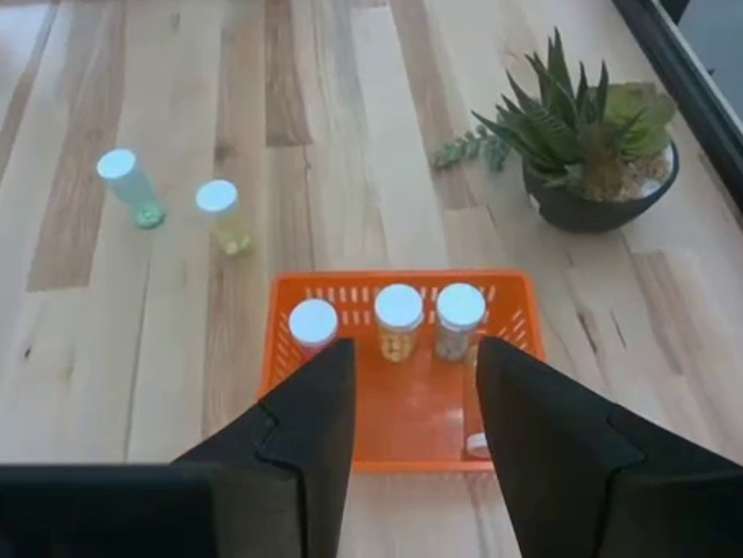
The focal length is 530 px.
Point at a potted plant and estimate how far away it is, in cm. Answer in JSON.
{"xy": [586, 133], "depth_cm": 31.1}
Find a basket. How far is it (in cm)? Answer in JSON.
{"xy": [410, 435], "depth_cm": 31.9}
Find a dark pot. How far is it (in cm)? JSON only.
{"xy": [583, 215], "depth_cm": 35.6}
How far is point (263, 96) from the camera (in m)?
0.48
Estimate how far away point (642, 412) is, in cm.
32.4
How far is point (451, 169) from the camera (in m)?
0.43
